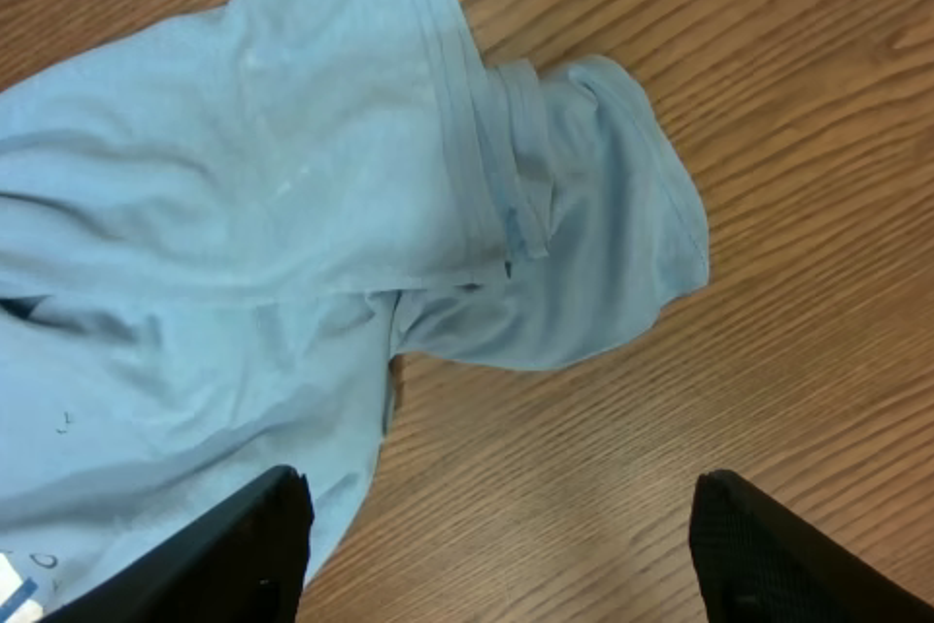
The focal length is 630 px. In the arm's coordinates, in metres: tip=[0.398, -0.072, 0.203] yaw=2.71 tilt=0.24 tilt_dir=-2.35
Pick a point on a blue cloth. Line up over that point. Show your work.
Blue cloth: at (265, 202)
Where the gripper would land: (465, 254)
Offset right in the image ≈ -0.093 m
Offset up in the image ≈ 0.024 m
Image right, in the arm's axes = (cos(yaw), sin(yaw)) = (cos(2.71), sin(2.71)) = (-0.908, 0.418)
Image up, in the arm's axes = (-sin(yaw), cos(yaw)) = (-0.418, -0.908)
Move = offset right · image right + offset up · image up = -0.093 · (-0.908, 0.418) + 0.024 · (-0.418, -0.908) = (0.074, -0.061) m
Goal = tip + move = (0.398, -0.072) + (0.074, -0.061) = (0.472, -0.133) m
Length of the move = √(0.074² + (-0.061)²) = 0.096 m
Lined up already (within 0.02 m)? 0.096 ≥ 0.02, so no
